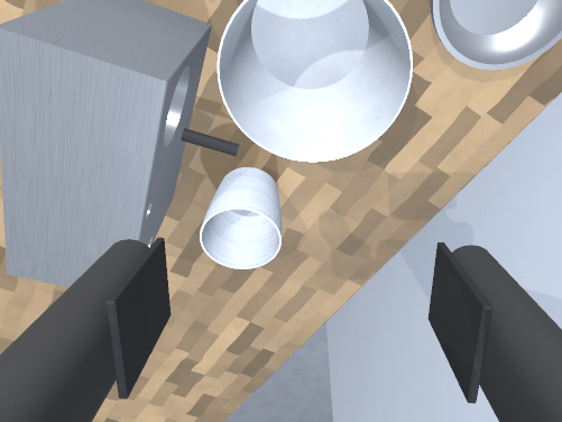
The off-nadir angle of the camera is 38°.
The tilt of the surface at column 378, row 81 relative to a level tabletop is 86°.
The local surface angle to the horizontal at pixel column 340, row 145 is 88°.
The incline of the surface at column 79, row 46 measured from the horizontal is 89°.
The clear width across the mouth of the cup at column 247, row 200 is 2.0 inches.
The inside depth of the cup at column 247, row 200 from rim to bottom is 2.0 inches.
